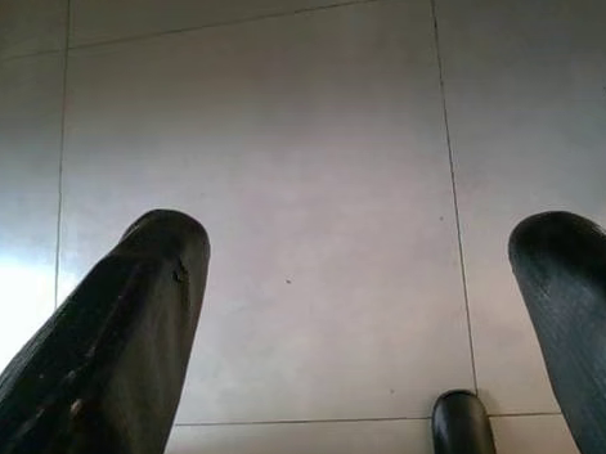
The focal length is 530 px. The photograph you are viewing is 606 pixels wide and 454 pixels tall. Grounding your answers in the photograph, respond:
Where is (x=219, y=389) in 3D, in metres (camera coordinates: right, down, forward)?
(-0.107, 0.210, 0.695)

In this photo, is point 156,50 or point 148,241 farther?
point 156,50

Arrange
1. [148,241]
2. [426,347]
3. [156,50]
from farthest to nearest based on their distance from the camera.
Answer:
[156,50]
[426,347]
[148,241]

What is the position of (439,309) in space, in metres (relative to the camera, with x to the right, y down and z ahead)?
(0.170, 0.102, 0.649)

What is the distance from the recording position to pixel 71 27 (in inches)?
33.73

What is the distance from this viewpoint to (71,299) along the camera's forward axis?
72 mm

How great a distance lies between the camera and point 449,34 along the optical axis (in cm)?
69.1

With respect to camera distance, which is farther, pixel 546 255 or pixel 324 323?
pixel 324 323

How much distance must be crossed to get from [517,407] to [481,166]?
296 mm

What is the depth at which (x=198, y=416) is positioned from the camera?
0.696m

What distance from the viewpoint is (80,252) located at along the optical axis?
0.772m

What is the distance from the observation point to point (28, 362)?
0.062 meters

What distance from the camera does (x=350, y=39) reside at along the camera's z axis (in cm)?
72.2

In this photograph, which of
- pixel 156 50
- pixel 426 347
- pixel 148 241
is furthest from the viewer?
pixel 156 50

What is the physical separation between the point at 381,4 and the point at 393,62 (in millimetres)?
89

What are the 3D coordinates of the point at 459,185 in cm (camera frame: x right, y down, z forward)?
(20.1, -5.3, 66.2)

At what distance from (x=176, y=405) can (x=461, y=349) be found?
602 mm

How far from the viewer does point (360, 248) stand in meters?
0.679

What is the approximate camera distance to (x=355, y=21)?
2.375ft

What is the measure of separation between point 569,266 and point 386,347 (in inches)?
23.55

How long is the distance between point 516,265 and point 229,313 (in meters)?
0.630

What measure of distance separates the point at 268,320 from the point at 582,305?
63.3 centimetres

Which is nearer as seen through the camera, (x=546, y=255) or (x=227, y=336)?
(x=546, y=255)
